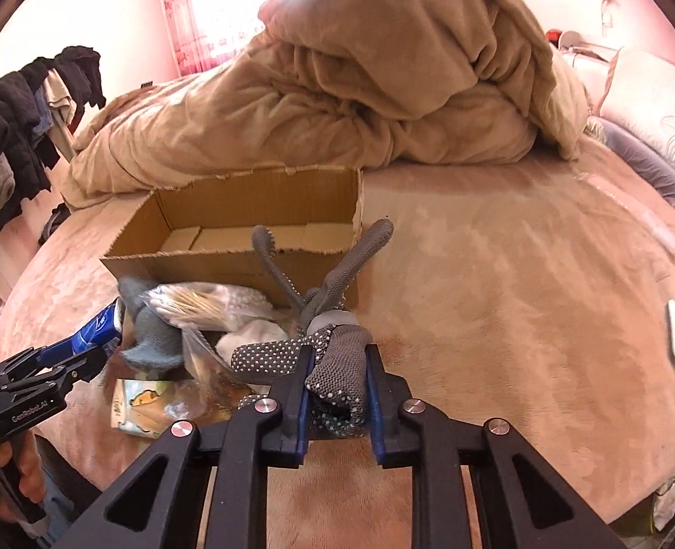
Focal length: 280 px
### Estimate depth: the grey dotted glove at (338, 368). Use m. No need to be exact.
approx. 0.10 m

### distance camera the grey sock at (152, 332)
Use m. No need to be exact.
approx. 0.16 m

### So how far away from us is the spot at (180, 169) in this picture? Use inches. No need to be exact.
approx. 16 in

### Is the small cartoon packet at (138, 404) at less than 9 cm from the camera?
no

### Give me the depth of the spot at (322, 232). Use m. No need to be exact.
approx. 0.29 m

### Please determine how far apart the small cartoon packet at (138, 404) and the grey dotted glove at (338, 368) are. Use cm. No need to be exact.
approx. 17 cm

